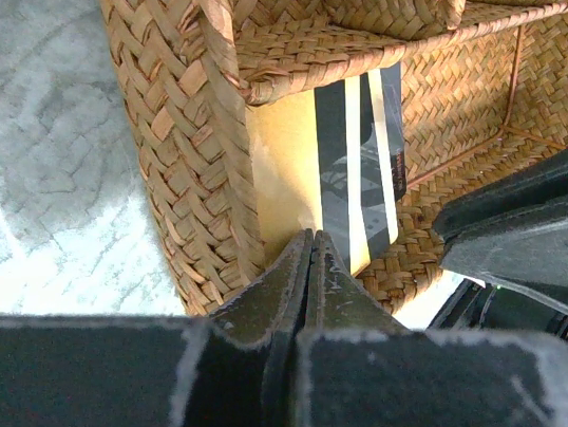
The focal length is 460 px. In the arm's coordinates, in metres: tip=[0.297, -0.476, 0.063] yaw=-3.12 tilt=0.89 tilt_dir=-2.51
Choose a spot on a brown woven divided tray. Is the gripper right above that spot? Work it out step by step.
Brown woven divided tray: at (229, 40)
Where the gripper would land: (233, 194)
Offset right in the picture ~ -0.036 m
Offset up in the picture ~ 0.067 m
Picture right, in the arm's axes = (cos(yaw), sin(yaw)) = (cos(-3.12), sin(-3.12)) = (-1.000, -0.022)
Picture up, in the arm's axes = (-sin(yaw), cos(yaw)) = (0.022, -1.000)
Move = offset right * picture right + offset up * picture up = -0.036 * (-1.000, -0.022) + 0.067 * (0.022, -1.000) = (0.037, -0.066) m
Target = tip + move = (0.297, -0.476) + (0.037, -0.066) = (0.334, -0.542) m
Distance to move = sqrt(0.037**2 + (-0.066)**2) = 0.076 m
Lined up (within 0.02 m)? 0.076 >= 0.02, so no
